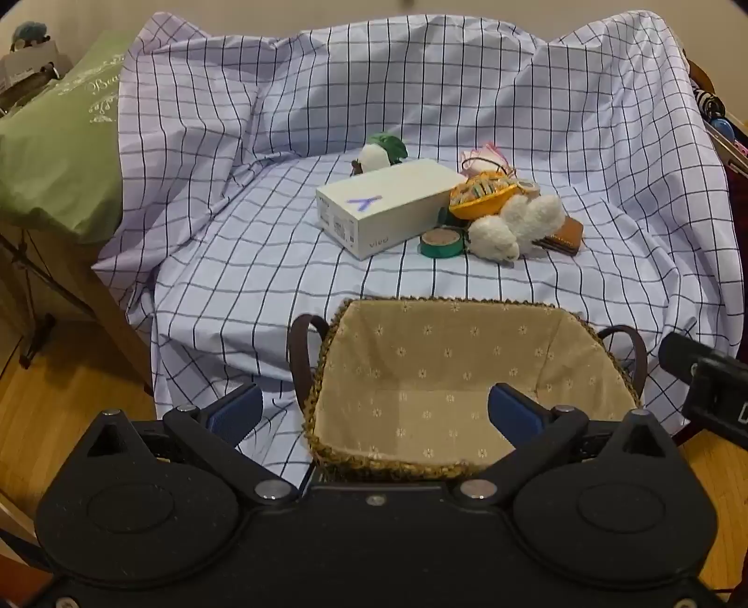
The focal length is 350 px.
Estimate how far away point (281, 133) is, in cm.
53.5
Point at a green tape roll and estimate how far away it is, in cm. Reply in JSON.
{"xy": [440, 241], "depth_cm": 36.5}
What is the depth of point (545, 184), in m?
0.522
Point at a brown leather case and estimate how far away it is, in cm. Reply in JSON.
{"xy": [567, 239], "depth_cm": 37.5}
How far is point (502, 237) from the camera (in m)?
0.329
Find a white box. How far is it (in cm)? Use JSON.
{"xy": [372, 212], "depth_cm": 34.8}
